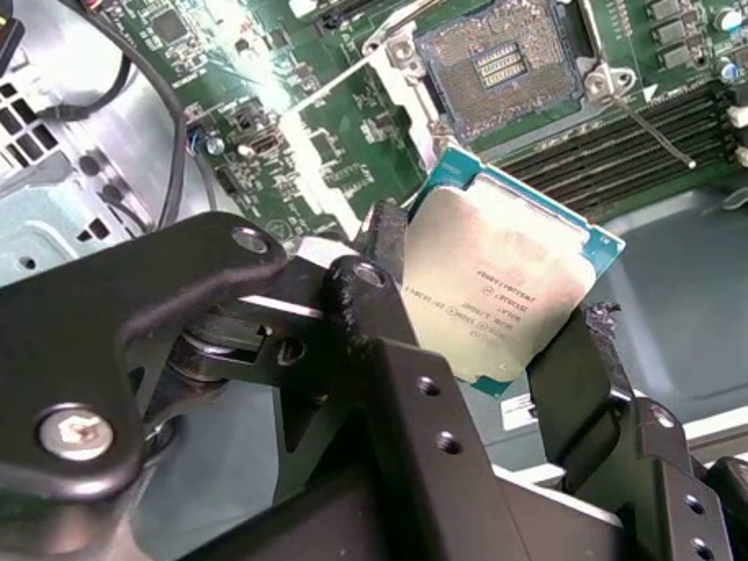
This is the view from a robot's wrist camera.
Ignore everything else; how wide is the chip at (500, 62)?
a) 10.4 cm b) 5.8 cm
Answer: b
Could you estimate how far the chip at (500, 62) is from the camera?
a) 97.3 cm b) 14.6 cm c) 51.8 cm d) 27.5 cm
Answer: d
